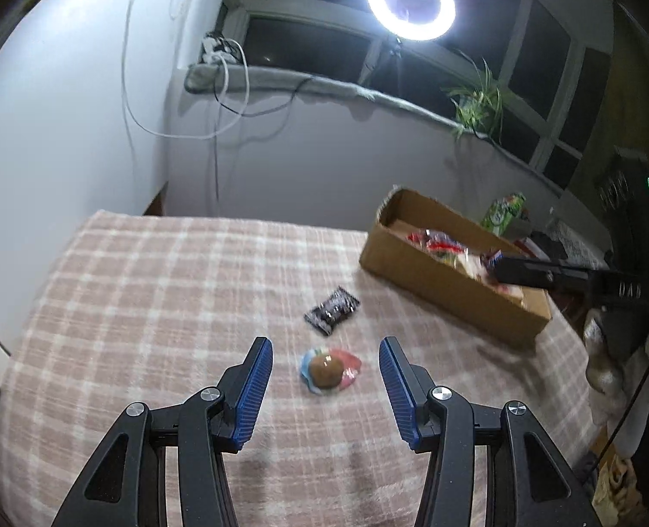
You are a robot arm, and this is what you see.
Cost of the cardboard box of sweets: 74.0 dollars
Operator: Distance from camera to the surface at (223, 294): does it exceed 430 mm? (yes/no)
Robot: no
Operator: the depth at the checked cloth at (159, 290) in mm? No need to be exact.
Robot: approximately 215 mm
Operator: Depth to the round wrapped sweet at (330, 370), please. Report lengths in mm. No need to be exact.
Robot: approximately 186 mm
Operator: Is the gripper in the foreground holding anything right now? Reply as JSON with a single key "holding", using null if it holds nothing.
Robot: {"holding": null}
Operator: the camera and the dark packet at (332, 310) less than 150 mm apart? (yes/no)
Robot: no
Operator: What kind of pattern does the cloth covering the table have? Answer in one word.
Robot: Checked
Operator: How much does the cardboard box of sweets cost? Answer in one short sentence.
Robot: It costs 74.0 dollars.
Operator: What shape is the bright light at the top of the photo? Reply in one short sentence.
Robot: The light is shaped like a ring.
